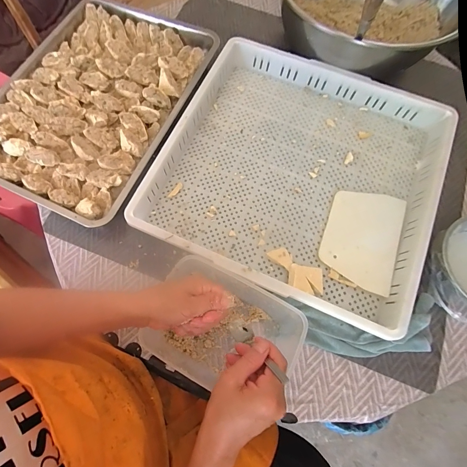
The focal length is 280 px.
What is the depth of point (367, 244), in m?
0.487
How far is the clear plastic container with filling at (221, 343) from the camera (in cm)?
41.7
